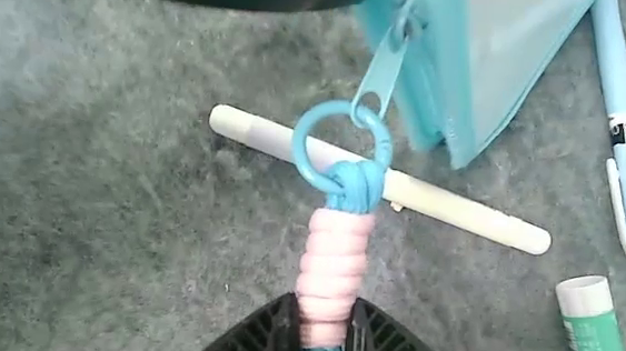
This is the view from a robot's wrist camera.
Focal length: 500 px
- the pink coil overall length: 4cm
